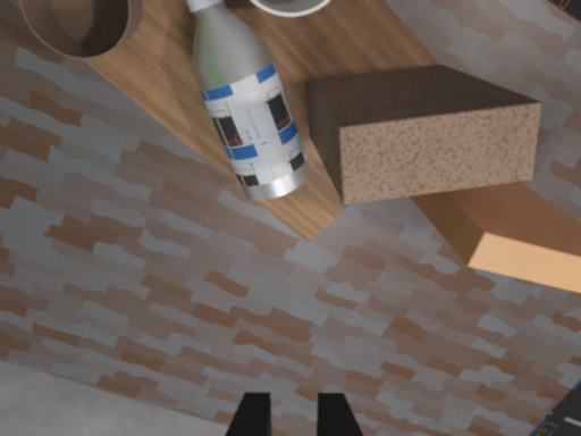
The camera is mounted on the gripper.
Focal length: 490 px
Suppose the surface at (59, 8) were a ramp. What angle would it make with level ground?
roughly 1 degree
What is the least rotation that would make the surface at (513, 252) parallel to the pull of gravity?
roughly 90 degrees
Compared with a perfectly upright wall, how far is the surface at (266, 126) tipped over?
roughly 73 degrees
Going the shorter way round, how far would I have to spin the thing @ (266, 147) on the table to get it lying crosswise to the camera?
roughly 70 degrees
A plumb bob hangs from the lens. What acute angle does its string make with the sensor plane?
roughly 64 degrees
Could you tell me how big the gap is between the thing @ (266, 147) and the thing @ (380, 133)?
roughly 0.010m
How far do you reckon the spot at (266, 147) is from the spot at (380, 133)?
roughly 0.129m
